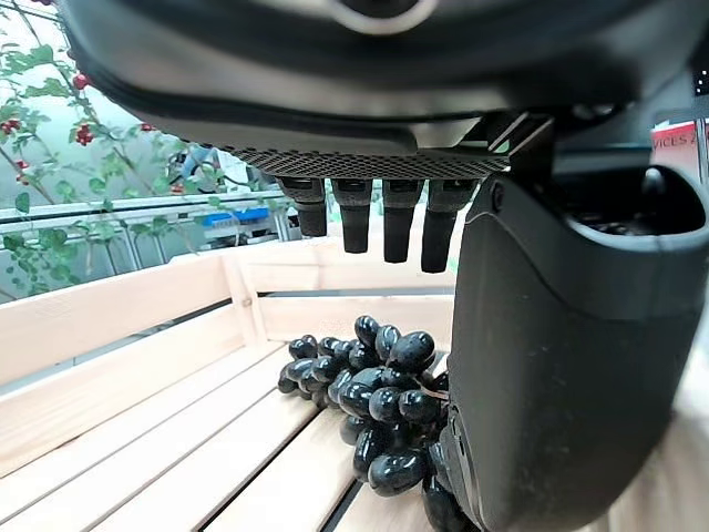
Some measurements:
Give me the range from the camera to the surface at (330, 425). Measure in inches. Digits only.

10.3

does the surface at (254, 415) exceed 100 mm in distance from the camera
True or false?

True

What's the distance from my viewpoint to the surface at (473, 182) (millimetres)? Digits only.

118

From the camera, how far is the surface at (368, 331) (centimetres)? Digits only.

27.4

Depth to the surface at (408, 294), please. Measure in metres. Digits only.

0.363

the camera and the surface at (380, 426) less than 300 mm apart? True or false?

True

